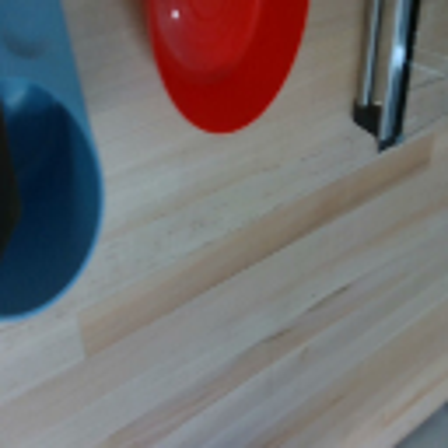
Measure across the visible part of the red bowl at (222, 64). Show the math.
Real size ≈ 9.7 cm
Opposite edges: (159, 66), (292, 66)
Apparent size = 292 − 159 = 133 px
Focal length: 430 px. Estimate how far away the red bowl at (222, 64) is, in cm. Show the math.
Depth = focal length × real size ÷ apparent size = 430 × 9.7 ÷ 133 = 31.4 cm
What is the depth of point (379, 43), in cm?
36.9
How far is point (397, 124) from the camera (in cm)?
37.4
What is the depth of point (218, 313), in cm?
41.7
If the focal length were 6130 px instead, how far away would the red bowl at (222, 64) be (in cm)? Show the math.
Depth = focal length × real size ÷ apparent size = 6130 × 9.7 ÷ 133 = 447.1 cm
